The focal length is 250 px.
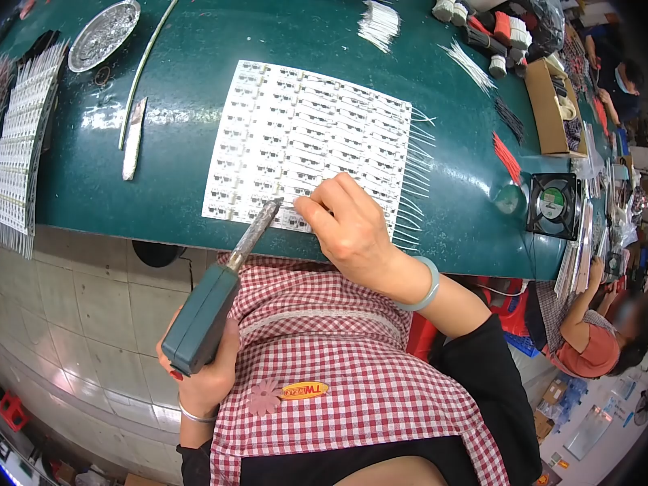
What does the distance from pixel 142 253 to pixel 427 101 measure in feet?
2.870

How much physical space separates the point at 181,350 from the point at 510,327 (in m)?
1.344

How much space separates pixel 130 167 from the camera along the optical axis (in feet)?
0.704

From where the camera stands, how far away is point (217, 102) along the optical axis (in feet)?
0.775

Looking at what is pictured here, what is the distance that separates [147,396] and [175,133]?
1.512 metres

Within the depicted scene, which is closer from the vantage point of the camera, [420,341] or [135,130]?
[135,130]

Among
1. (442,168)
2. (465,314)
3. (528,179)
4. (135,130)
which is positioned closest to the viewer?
(135,130)

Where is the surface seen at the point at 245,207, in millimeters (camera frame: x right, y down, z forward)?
(-87, -39, 266)

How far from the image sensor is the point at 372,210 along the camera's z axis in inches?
8.93

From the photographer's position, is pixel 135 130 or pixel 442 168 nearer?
pixel 135 130

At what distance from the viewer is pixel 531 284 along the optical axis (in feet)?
2.618

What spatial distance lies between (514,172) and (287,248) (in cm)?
42.7

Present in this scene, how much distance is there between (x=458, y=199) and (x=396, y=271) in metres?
0.173

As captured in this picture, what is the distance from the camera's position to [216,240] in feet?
0.878

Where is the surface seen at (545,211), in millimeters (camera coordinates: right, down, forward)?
(432, -61, 339)

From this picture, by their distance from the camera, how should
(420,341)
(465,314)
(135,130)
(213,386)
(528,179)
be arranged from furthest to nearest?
1. (420,341)
2. (528,179)
3. (465,314)
4. (135,130)
5. (213,386)

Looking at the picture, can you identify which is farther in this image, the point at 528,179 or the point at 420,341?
the point at 420,341

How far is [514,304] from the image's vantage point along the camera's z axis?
1.313 meters

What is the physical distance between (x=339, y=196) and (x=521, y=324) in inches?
48.42

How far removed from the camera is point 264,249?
28.1 cm

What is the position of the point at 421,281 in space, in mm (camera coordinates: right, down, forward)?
(113, 45, 274)

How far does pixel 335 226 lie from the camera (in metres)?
0.221

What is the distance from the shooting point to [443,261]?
1.123ft
